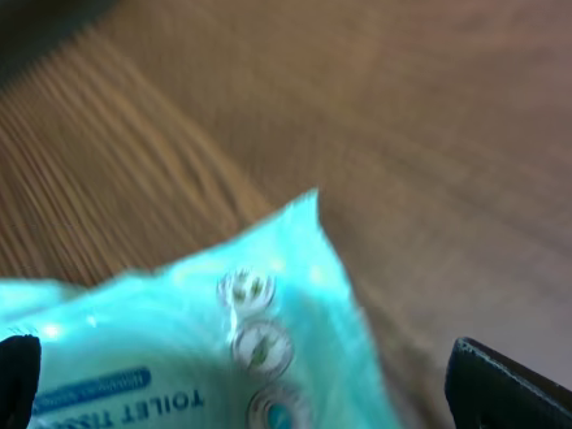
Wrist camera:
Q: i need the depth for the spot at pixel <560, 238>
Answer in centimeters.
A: 14.0
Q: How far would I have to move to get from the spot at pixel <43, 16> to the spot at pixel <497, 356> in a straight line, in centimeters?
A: 22.3
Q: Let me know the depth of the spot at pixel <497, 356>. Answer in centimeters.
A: 8.8
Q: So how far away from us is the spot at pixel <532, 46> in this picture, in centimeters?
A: 17.8
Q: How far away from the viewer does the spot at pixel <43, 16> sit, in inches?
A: 7.4
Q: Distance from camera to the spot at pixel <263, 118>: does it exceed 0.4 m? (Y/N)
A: N
